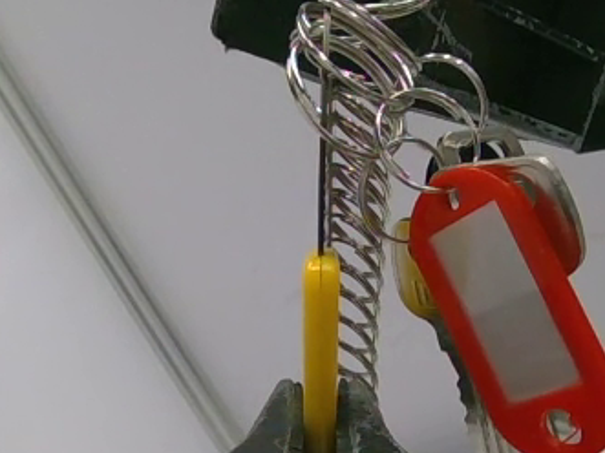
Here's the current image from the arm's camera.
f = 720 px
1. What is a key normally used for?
A key is normally used to open or close a lock.
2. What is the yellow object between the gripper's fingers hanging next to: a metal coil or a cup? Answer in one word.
Coil
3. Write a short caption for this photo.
Gripper reaching hanging keys and tags
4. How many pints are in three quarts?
6 pints
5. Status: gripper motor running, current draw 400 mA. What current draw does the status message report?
400 mA
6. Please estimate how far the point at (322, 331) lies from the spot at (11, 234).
85.4 cm
